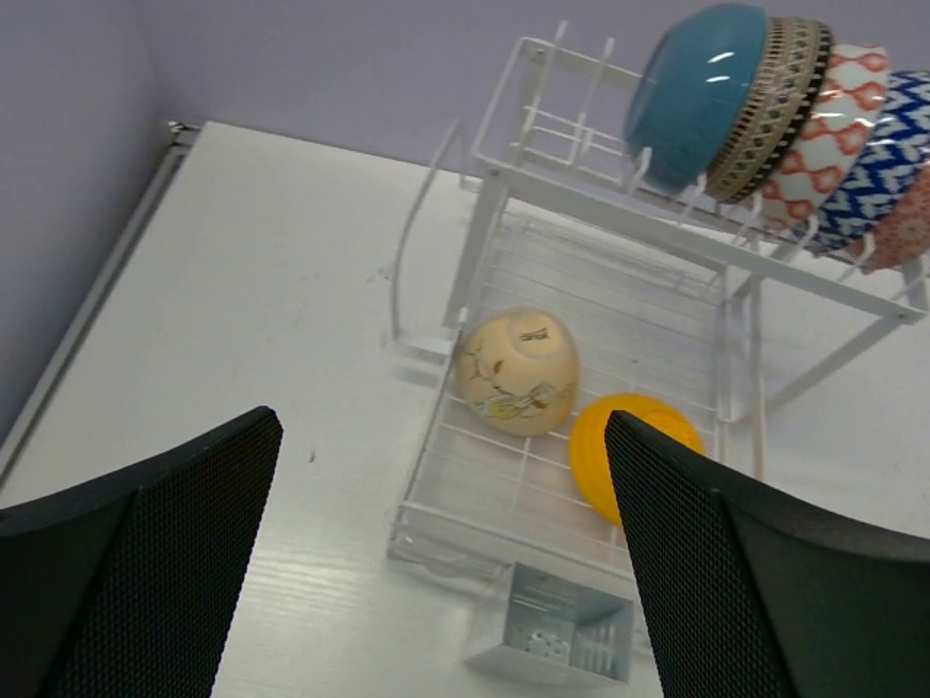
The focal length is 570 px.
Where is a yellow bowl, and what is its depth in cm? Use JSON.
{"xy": [589, 464], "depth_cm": 46.4}
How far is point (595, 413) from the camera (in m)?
0.490
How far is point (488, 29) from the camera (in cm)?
55.3
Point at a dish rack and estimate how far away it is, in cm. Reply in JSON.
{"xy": [654, 277], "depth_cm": 67.5}
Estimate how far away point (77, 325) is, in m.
0.521
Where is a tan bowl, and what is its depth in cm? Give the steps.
Position in the image: (518, 362)
Opposite edges: (516, 309), (516, 434)
Size in pixels = 434 - 309 = 125 px
Physical size: about 10.4 cm
Distance from the camera = focal length * physical size / size in pixels = 570 * 10.4 / 125 = 47.4 cm
